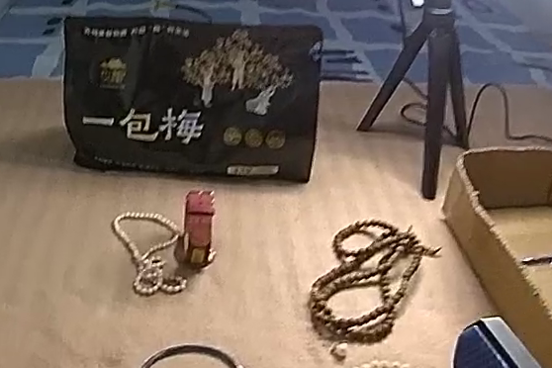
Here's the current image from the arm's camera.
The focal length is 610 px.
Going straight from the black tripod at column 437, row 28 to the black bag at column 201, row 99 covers 23.5 centimeters.
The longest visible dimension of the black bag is 23.4 centimeters.
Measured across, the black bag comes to 14.1 centimeters.
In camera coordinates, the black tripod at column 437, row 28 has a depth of 54.0 centimeters.
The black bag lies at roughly 55.5 centimeters from the camera.
